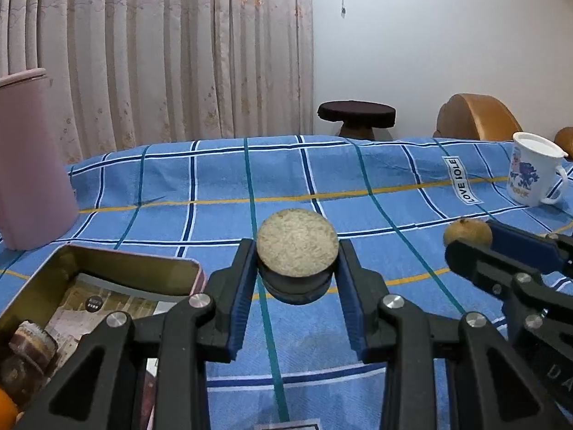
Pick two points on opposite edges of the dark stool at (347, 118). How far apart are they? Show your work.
True span ≈ 58.9 cm
Opposite edges: (318, 115), (394, 124)
Span in the image = sqrt((394 - 318)^2 + (124 - 115)^2) = 77 px
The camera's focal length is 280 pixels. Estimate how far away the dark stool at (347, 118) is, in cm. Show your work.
Distance from the camera = focal length * true span / span in the image = 280 * 58.9 / 77 = 214.2 cm
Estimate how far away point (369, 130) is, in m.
2.124
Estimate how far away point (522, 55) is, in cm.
172.4
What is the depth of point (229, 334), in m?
0.069
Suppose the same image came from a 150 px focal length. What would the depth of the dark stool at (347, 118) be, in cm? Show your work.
Distance from the camera = focal length * true span / span in the image = 150 * 58.9 / 77 = 114.7 cm
